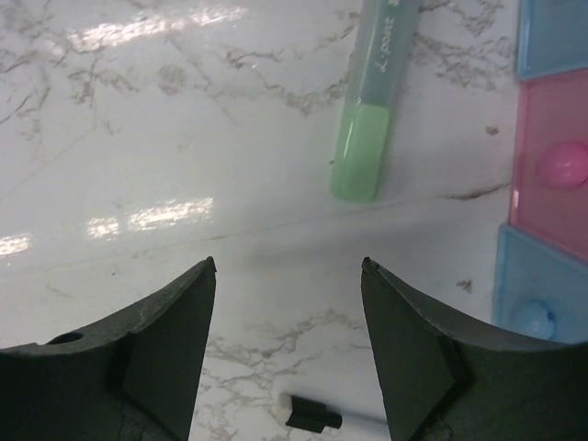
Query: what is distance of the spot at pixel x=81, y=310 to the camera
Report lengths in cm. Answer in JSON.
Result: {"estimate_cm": 19.6}
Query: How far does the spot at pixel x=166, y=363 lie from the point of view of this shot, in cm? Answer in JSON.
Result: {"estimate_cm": 9.3}
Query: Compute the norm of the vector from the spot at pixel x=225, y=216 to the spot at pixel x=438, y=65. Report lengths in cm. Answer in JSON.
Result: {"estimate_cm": 12.5}
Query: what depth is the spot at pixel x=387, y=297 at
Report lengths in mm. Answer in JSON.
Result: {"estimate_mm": 111}
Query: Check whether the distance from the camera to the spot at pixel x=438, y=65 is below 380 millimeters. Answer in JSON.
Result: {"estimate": true}
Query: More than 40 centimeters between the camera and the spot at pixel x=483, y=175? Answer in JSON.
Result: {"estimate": false}
